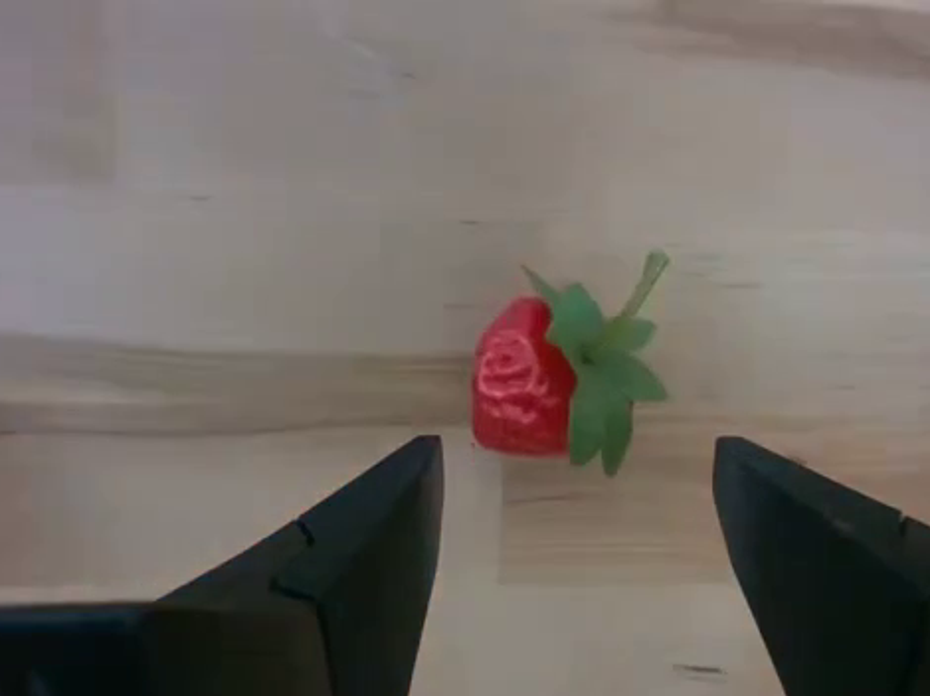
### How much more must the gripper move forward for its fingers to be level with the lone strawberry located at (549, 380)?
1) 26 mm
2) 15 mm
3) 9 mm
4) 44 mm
1

